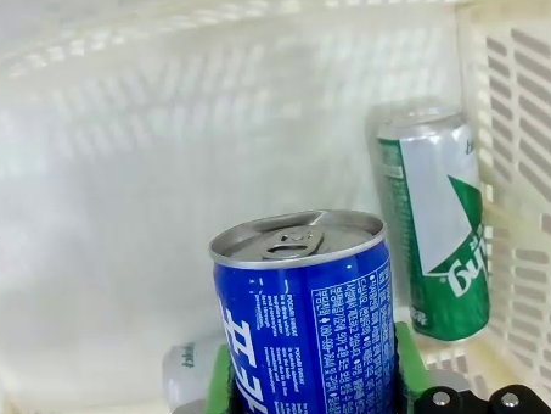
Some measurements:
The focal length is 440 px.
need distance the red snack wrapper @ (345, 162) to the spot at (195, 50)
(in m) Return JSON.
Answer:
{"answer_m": null}
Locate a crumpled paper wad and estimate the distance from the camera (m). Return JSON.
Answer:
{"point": null, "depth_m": null}
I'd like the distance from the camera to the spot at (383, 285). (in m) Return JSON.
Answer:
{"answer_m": 0.108}
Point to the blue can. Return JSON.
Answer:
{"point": [305, 356]}
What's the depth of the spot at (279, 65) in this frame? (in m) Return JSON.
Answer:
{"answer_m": 0.235}
